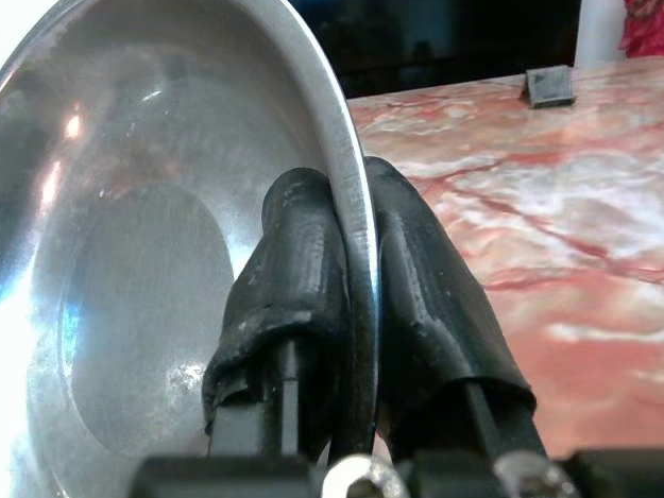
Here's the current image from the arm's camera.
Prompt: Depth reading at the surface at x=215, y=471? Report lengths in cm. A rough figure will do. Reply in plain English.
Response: Estimated at 5 centimetres.

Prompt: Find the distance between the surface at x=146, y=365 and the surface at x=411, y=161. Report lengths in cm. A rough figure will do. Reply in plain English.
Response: Best guess: 46 centimetres.

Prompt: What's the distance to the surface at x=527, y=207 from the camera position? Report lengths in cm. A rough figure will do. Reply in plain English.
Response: Its depth is about 39 centimetres.

